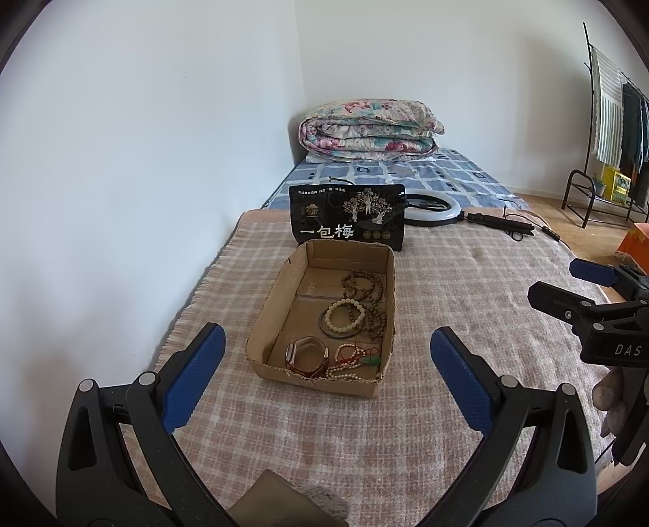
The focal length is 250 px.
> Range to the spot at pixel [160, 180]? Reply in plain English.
Roughly 36.0 centimetres.
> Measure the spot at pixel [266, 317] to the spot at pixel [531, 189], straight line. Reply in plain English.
Around 225.7 centimetres.
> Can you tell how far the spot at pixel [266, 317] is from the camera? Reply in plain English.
Somewhere near 33.3 centimetres.
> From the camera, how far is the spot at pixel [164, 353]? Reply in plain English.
Around 32.4 centimetres.
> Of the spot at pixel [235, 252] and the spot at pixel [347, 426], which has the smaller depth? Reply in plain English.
The spot at pixel [347, 426] sits closer.
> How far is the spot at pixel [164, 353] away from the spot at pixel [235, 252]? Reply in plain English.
It comes to 29.3 centimetres.
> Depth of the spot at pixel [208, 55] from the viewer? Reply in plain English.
Looks like 41.3 centimetres.
